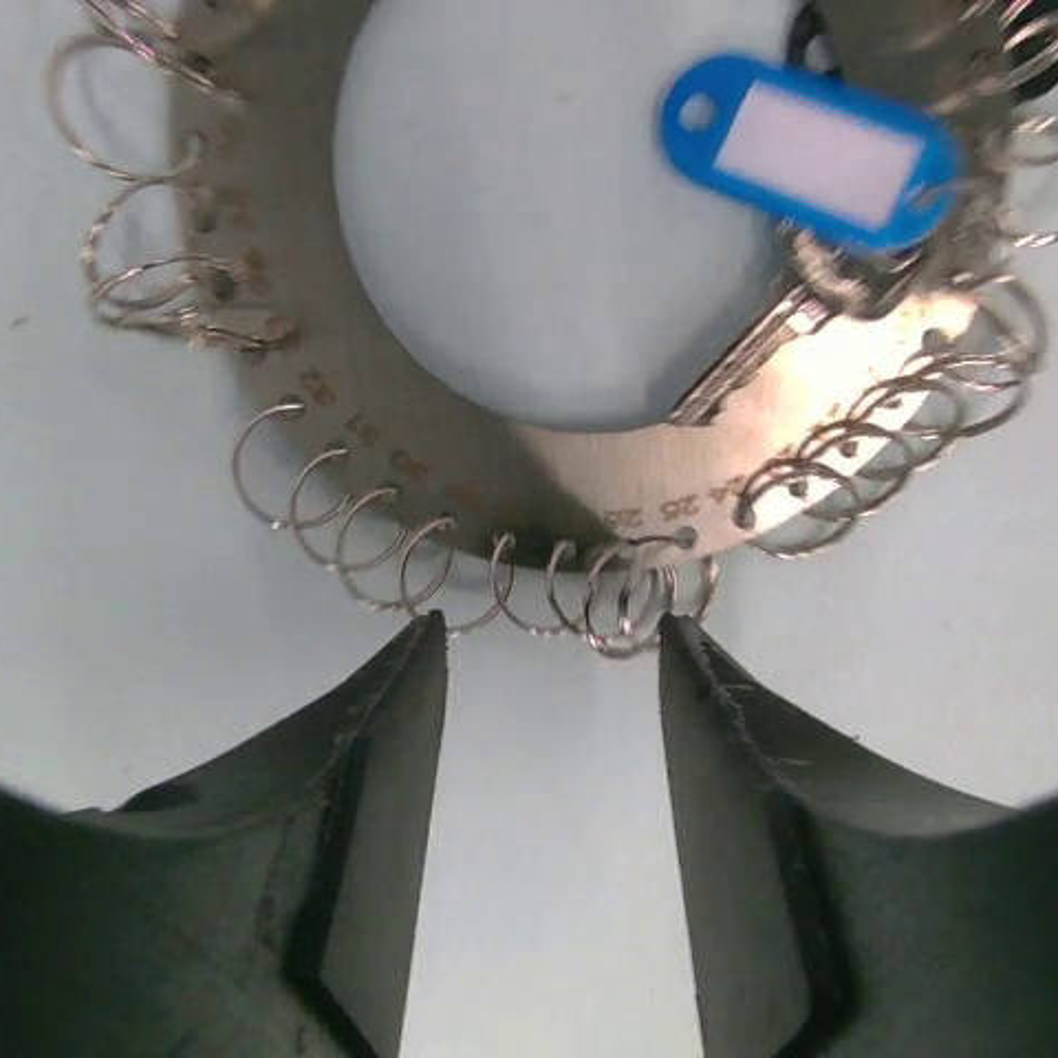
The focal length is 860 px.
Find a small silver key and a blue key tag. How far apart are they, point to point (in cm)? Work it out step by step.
Small silver key: pixel (799, 314), depth ~ 13.5 cm
Blue key tag: pixel (856, 166), depth ~ 12.7 cm
Offset across the image ~ 2.1 cm
Depth offset = 13.5 - 12.7 = 0.8 cm
Straight-line distance = sqrt(offset across the image**2 + depth offset**2) = sqrt(2.1**2 + 0.8**2) = 2.2 cm
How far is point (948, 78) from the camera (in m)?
0.132
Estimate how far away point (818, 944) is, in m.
0.063
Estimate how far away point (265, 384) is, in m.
0.138
